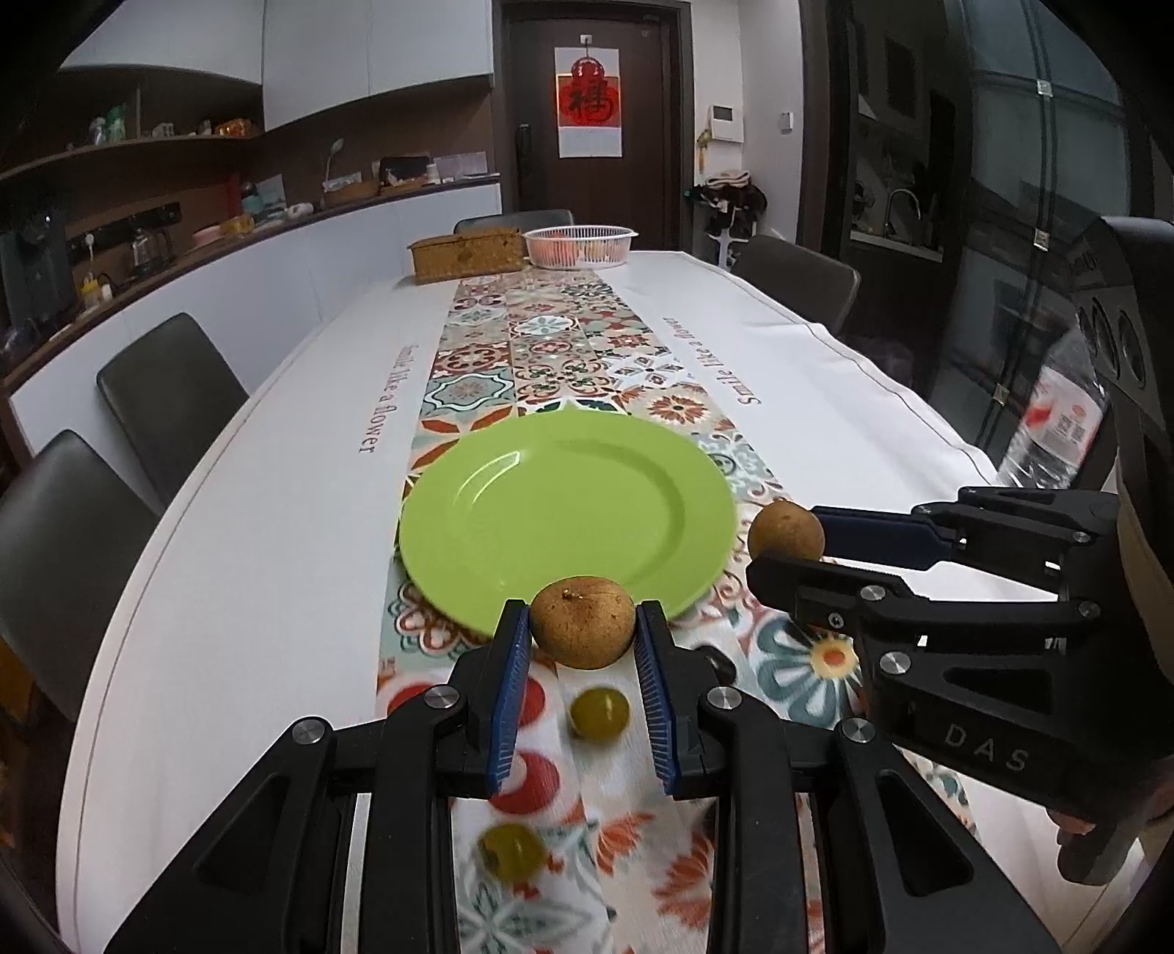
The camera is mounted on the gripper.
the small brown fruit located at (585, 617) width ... 2.7 centimeters
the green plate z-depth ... 31.1 centimeters
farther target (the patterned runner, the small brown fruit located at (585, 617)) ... the patterned runner
